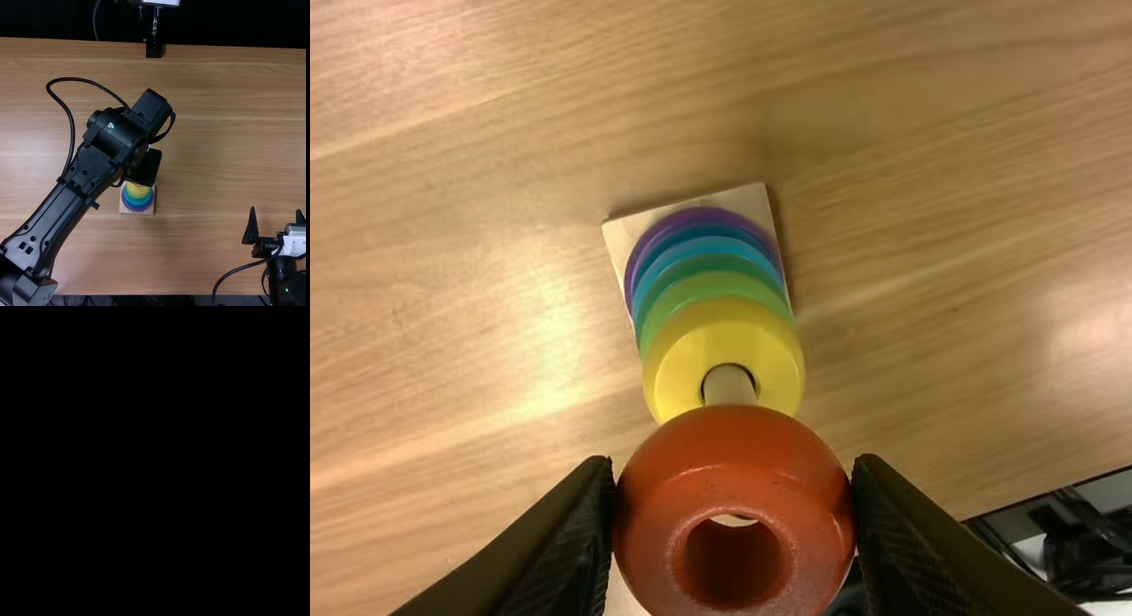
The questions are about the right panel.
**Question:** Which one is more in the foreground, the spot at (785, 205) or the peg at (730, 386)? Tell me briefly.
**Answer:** the peg at (730, 386)

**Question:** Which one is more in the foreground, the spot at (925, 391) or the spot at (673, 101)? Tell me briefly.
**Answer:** the spot at (673, 101)

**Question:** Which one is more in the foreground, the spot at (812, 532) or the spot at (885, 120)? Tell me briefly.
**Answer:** the spot at (812, 532)

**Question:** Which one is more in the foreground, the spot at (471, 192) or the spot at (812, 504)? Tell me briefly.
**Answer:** the spot at (812, 504)

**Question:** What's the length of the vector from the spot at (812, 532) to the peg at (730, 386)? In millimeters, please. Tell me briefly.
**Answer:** 58 mm or so.

